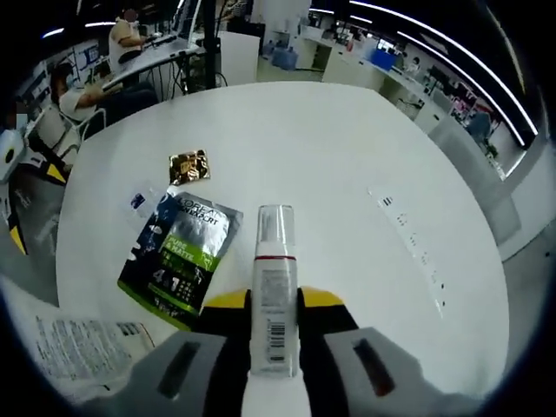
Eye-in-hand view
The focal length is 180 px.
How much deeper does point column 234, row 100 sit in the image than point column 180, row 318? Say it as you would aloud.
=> twenty-three centimetres
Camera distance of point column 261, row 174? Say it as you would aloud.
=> twenty-seven centimetres
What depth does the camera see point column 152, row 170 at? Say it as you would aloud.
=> twenty-four centimetres
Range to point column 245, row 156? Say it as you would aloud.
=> twenty-eight centimetres
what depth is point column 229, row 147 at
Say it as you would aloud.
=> twenty-nine centimetres
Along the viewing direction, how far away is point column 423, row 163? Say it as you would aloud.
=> thirty-eight centimetres
